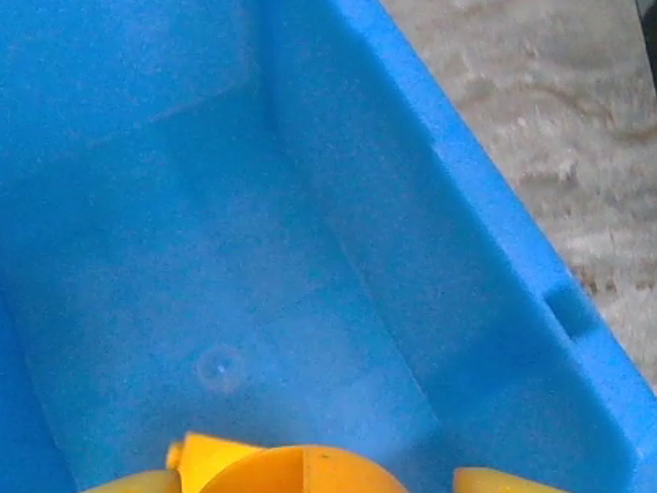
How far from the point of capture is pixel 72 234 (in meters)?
0.25

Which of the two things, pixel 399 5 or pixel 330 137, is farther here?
pixel 399 5

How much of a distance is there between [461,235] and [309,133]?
98mm

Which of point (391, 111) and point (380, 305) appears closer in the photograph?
point (391, 111)

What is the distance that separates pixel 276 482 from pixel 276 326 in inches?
5.82

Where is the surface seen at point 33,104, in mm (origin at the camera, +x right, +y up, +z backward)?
(-108, 52, -228)

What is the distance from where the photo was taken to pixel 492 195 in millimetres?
142

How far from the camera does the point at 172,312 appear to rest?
0.24m

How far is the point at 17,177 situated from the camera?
254 mm

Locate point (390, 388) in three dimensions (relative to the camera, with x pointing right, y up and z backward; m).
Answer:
(0.022, -0.052, -0.233)

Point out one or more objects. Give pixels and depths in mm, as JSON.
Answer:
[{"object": "bare blue floor", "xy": [182, 266], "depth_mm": 247}]

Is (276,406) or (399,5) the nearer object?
(276,406)

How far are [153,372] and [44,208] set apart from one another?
0.08 metres

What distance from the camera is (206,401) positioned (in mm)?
227

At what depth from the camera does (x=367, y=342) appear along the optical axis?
239 mm

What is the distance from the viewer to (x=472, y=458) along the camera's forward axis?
0.704 feet

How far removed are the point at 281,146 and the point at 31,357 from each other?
128mm

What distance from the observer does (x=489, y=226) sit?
0.14 metres
